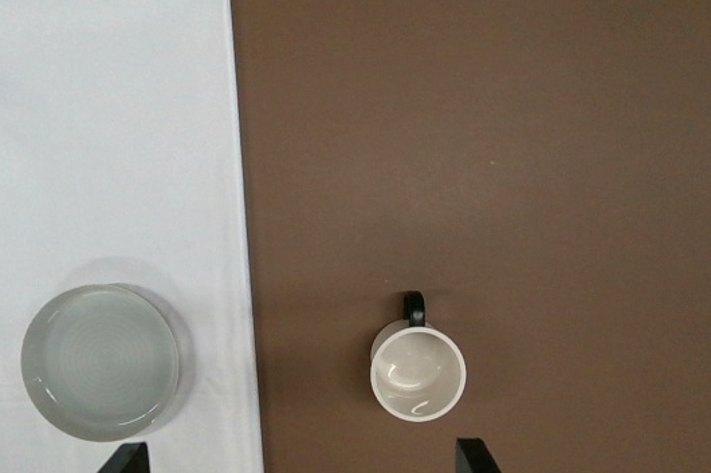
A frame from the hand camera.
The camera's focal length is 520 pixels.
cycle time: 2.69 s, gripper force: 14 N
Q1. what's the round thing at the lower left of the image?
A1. a grey plate

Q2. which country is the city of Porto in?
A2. Portugal

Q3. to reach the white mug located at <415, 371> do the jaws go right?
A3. Yes.

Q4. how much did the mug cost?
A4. Can't tell the price of the mug from a photo.

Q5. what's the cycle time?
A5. The cycle time is 2.69 s.

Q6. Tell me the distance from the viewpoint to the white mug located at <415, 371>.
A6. About 59.0 cm.

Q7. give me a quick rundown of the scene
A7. It's a view from above of a surface that's white on the left and brown on the right. A round grey plate sits on the white part, and a white mug with a black handle is on the brown part. Two dark gripper tips poke in at the bottom edge.

